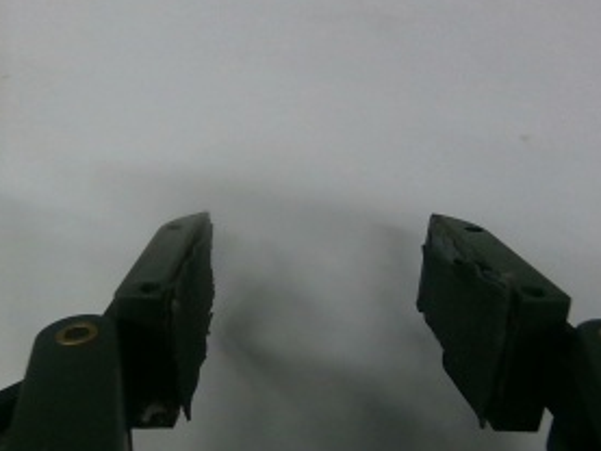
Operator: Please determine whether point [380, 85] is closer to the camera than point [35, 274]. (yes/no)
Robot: No
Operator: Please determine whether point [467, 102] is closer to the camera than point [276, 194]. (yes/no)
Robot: No
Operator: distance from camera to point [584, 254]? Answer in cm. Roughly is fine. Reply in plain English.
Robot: 12 centimeters, roughly.
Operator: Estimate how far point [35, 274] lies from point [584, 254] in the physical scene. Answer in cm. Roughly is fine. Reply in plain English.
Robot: I get 14 centimeters.
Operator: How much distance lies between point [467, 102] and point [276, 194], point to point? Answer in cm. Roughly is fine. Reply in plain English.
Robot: ~7 centimeters
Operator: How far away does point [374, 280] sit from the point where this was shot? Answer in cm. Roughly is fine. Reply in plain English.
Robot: Its depth is about 12 centimeters.
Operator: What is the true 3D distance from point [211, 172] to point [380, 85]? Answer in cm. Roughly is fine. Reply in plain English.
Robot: Close to 7 centimeters.
